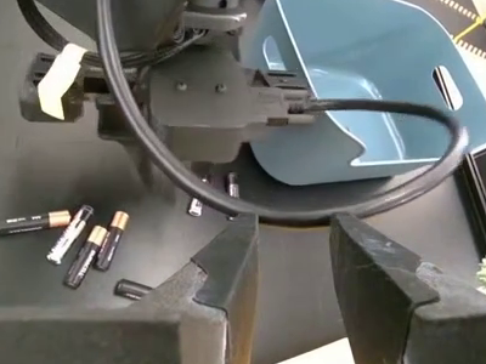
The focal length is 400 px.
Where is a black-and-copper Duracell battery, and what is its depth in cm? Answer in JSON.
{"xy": [83, 262], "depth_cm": 26.4}
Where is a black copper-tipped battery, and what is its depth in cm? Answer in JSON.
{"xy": [129, 289], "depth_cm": 27.4}
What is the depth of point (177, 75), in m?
0.197
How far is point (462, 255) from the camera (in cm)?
49.9
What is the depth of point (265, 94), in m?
0.220
